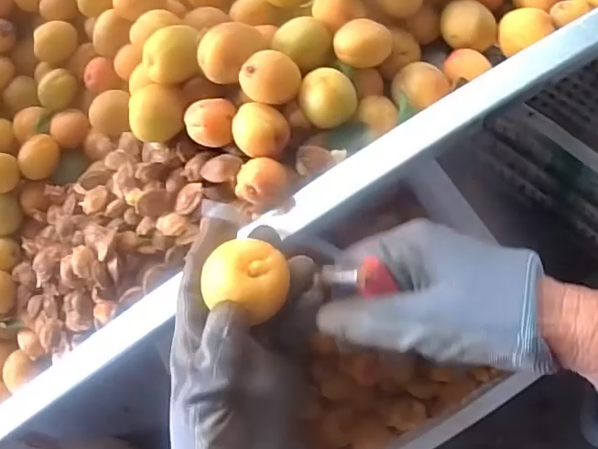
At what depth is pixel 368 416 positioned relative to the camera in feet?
2.221

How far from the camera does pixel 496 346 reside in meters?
0.238

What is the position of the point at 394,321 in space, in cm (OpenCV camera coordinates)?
(4.4, 4.4, 25.2)

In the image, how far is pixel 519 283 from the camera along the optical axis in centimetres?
23.6

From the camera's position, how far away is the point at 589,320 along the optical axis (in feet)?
0.761

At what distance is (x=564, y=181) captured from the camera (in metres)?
0.618

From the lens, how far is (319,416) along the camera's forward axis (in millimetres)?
716

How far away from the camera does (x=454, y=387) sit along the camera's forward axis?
628mm

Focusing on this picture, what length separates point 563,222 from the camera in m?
0.733

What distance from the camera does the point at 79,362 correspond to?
40.0 cm
